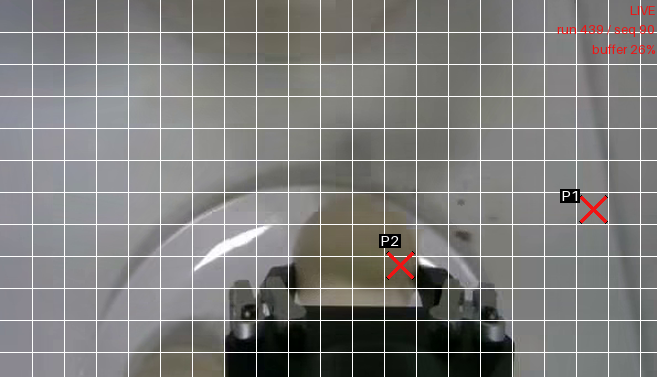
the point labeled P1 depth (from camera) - 34 cm
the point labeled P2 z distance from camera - 21 cm
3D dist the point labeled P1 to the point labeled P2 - 25 cm
